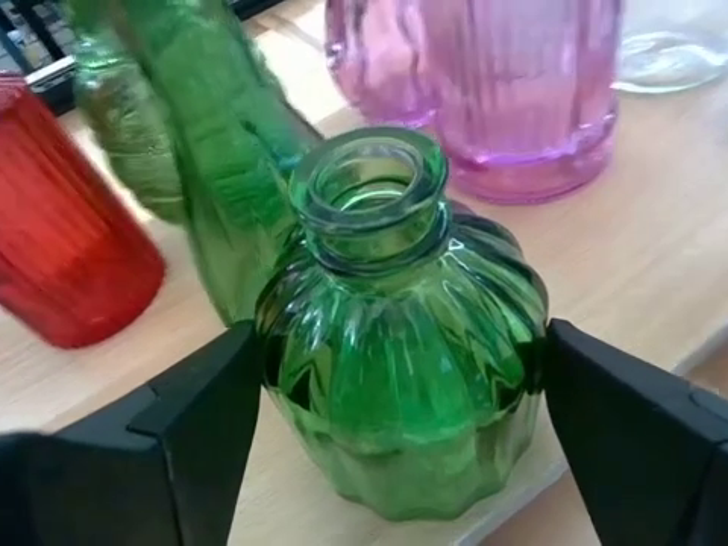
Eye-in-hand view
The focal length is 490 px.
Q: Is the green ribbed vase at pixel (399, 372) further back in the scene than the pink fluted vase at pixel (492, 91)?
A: nope
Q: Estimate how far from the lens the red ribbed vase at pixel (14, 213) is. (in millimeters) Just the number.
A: 153
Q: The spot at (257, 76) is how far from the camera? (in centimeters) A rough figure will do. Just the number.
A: 13
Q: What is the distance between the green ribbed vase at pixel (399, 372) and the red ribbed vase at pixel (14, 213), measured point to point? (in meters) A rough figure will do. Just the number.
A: 0.14
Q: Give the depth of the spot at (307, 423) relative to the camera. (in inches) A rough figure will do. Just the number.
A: 4
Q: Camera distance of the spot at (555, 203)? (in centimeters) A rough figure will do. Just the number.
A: 18
